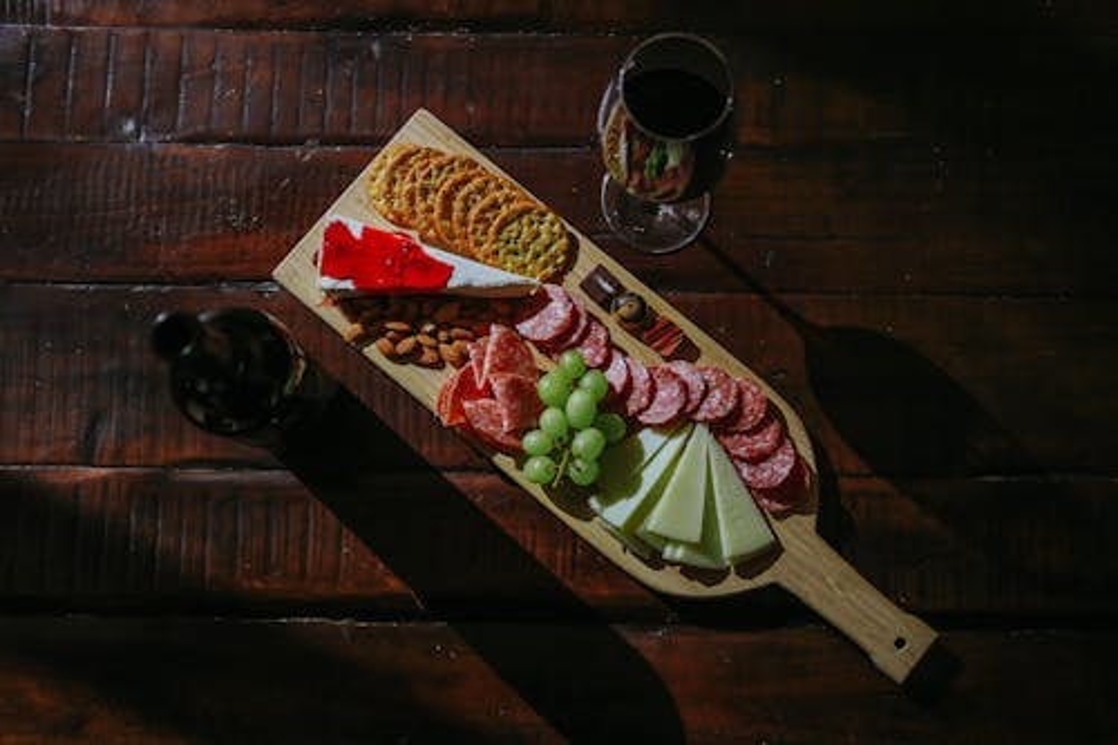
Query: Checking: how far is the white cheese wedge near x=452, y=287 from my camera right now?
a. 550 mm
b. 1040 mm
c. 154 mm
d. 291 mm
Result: b
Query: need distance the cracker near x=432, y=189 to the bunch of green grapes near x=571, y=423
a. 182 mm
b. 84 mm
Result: a
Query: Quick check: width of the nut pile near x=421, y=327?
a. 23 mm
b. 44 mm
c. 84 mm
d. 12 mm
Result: b
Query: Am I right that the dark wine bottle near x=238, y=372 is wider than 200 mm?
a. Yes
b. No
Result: b
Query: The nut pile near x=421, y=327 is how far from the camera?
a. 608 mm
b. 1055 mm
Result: b
